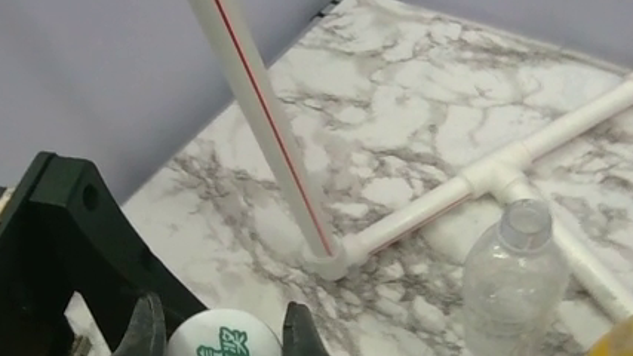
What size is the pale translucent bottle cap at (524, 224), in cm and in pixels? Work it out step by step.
True size: about 3.0 cm
Opposite edges: (524, 199), (524, 251)
Apparent size = 251 - 199 = 52 px
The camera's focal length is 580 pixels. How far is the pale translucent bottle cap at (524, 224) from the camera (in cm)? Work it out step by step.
Distance from the camera = focal length * true size / apparent size = 580 * 3.0 / 52 = 33.5 cm
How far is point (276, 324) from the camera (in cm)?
57.9
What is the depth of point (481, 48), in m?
0.687
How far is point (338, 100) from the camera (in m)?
0.713
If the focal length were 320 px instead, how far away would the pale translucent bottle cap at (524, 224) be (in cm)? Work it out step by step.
Distance from the camera = focal length * true size / apparent size = 320 * 3.0 / 52 = 18.5 cm
